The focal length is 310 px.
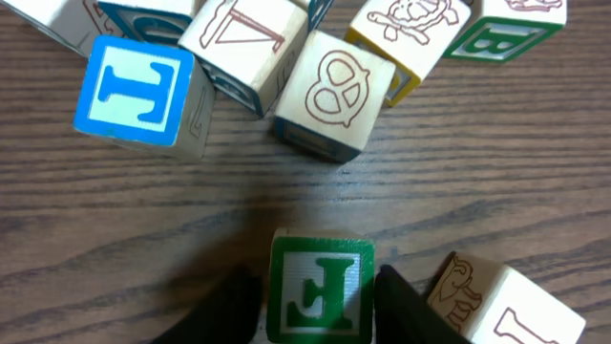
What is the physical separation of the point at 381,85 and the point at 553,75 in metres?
0.094

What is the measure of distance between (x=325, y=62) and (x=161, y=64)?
4.9cm

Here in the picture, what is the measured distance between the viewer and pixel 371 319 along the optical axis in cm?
8.3

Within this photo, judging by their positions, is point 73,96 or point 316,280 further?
point 73,96

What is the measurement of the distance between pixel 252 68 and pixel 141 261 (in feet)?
0.267

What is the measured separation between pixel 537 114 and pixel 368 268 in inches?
4.21

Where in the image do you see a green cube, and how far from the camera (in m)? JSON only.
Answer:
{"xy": [320, 277], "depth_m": 0.084}

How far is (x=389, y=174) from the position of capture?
124 mm

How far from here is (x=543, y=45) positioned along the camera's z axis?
0.134 m

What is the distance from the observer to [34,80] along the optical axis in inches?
4.68

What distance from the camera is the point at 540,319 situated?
0.299ft

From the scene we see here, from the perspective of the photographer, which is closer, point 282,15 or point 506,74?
point 282,15

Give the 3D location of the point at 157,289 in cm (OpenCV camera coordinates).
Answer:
(-5.5, 4.3, 11.4)

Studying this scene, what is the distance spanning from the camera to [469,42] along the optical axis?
11.6 cm

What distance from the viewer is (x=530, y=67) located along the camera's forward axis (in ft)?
0.436

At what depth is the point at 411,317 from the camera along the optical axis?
62 millimetres

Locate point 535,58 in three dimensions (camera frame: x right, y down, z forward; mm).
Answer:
(99, -49, 133)

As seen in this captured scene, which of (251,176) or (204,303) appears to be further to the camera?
(251,176)
